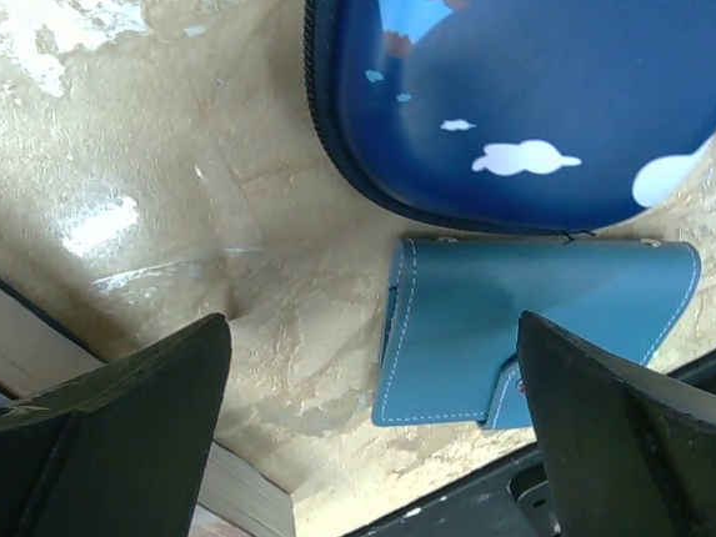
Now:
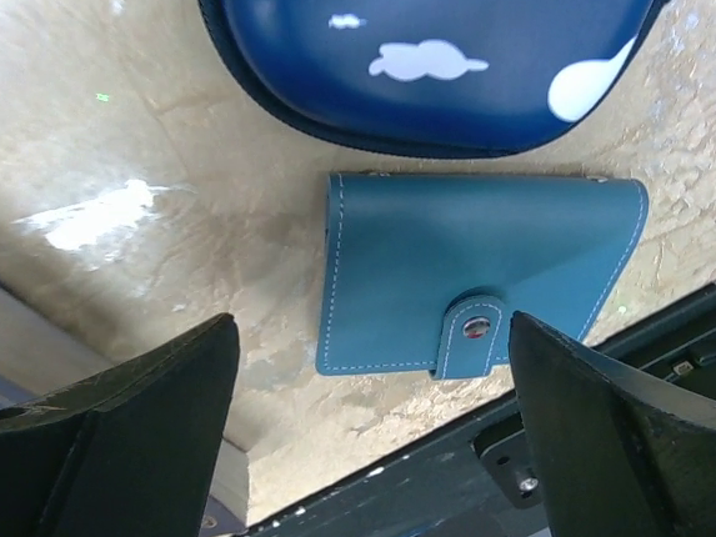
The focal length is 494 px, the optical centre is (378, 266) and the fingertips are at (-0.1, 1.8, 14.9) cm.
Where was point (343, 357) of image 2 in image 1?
[399, 408]
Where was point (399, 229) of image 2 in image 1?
[466, 291]
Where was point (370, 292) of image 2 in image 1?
[433, 349]
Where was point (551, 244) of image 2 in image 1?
[607, 304]
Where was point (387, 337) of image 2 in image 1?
[443, 389]
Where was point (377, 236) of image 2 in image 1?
[446, 298]
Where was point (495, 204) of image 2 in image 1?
[556, 267]
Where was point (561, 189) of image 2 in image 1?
[617, 252]
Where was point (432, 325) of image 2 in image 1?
[487, 379]
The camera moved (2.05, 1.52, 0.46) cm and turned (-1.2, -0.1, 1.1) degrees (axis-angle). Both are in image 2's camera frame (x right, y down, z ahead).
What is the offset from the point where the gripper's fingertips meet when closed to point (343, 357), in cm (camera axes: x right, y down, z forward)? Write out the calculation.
In image 1: (399, 408)
Lens distortion: small
With the camera's turn undone = (399, 408) rotated by (1.2, 0.1, -1.1) degrees = (402, 396)
Disparity in x = 402 - 343 = 59 px
Pixels from centre = 402 - 378 = 24 px
Depth = (focal length · move right - pixels from centre · move ahead) / disparity = (494 · 2.05 - 24 · 0.46) / 59 = (1012.7 - 11.04) / 59 = 1001.66 / 59 = 17.0 cm
Right of the camera = (x - centre x) · depth / focal length = (343 - 378) · 17.0 / 494 = -1.2 cm
Down from the camera = (y - centre y) · depth / focal length = (357 - 266) · 17.0 / 494 = 3.1 cm
Offset = (right, down, depth) - fingertips = (-1.2, 3.1, 17.0) - (-0.1, 1.8, 14.9) = (-1.1, 1.3, 2.1) cm
Between the fingers? no
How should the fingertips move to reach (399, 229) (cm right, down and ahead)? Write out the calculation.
In image 1: (466, 291)
Lens distortion: small
With the camera's turn undone = (466, 291) rotated by (1.2, 0.1, -1.1) degrees = (467, 279)
Disparity in x = 467 - 399 = 68 px
Pixels from centre = 467 - 378 = 89 px
Depth = (focal length · move right - pixels from centre · move ahead) / disparity = (494 · 2.05 - 89 · 0.46) / 68 = (1012.7 - 40.94) / 68 = 971.76 / 68 = 14.3 cm
Right of the camera = (x - centre x) · depth / focal length = (399 - 378) · 14.3 / 494 = 0.6 cm
Down from the camera = (y - centre y) · depth / focal length = (229 - 266) · 14.3 / 494 = -1.1 cm
Offset = (right, down, depth) - fingertips = (0.6, -1.1, 14.3) - (-0.1, 1.8, 14.9) = (0.7, -2.9, -0.6) cm
Between the fingers? no
